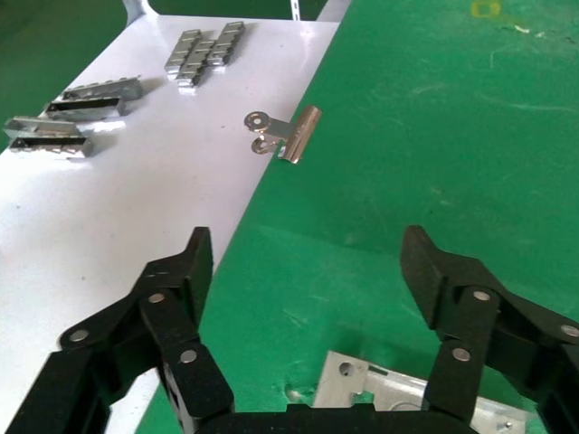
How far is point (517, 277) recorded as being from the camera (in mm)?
264

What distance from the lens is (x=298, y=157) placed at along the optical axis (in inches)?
13.50

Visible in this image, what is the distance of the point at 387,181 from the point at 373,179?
0.01 meters

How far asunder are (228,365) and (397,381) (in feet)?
0.33

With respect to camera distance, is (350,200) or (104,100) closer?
(350,200)

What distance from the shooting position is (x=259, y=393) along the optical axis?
0.23 meters

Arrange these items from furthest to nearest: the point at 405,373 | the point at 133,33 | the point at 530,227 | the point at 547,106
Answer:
the point at 133,33 → the point at 547,106 → the point at 530,227 → the point at 405,373

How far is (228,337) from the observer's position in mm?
254

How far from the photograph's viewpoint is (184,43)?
67.9cm

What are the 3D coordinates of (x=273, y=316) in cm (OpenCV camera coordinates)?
(-1.1, 6.6, 26.0)

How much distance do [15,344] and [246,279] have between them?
0.28m

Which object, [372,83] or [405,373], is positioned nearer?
[405,373]

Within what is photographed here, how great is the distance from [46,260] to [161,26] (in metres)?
0.52

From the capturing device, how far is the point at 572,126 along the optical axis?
0.34m

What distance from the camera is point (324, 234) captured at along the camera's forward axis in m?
0.30

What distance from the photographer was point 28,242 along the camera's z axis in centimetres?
46.3

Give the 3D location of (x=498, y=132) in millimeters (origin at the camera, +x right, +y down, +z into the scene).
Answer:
(182, -74, 348)

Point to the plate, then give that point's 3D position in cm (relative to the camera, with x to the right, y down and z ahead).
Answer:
(384,398), at (5.4, 10.3, 22.3)
